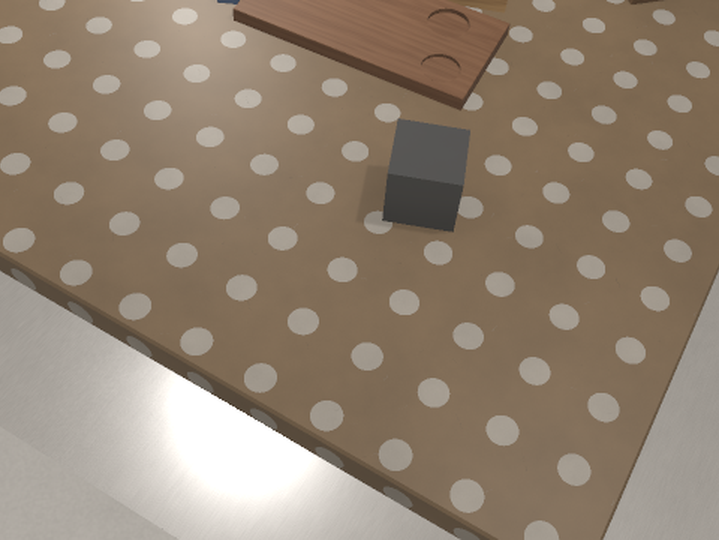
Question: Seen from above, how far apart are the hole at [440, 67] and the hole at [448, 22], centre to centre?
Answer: Roughly 5.8 cm

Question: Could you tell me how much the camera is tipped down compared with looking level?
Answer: Roughly 55°

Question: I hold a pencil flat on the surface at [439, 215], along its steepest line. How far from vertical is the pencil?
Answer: Roughly 0°

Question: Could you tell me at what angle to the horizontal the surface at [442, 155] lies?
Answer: Roughly 0°

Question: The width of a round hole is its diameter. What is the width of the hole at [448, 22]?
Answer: Roughly 3.8 cm

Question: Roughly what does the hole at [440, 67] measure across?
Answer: Roughly 3.4 cm

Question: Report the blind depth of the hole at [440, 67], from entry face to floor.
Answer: Roughly 0.3 cm

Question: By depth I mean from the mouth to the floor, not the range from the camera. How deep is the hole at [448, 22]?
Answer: Roughly 0.4 cm

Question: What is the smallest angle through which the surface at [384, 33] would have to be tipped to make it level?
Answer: Roughly 0°

